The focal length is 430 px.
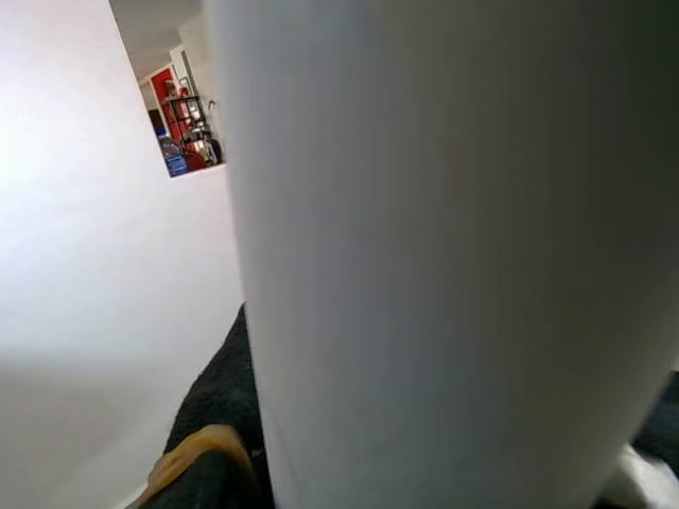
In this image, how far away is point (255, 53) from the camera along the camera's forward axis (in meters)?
0.053

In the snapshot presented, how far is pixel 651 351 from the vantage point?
0.054 meters

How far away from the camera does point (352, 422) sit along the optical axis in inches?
2.26

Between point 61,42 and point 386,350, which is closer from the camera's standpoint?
point 386,350

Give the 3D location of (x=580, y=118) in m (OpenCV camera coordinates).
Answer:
(0.025, -0.014, 0.046)

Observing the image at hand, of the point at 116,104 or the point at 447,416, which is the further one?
the point at 116,104

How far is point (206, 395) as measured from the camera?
0.068 m

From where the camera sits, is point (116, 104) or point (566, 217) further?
point (116, 104)

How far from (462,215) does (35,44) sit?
3.339ft

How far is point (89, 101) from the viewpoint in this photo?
84.3 centimetres

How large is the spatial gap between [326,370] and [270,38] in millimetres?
42

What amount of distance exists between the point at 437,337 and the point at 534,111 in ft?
0.090

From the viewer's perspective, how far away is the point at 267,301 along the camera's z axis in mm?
62

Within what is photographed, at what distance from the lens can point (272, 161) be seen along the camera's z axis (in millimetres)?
55

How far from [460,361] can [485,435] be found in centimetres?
1.1

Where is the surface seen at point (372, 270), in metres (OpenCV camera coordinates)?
(0.004, 0.003, 0.051)

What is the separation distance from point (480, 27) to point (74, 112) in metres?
0.983

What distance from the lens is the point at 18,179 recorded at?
81.0 centimetres

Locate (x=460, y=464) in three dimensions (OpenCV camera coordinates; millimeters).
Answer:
(16, 28, 56)

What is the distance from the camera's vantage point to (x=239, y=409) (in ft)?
0.214

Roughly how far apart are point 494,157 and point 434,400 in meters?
0.030
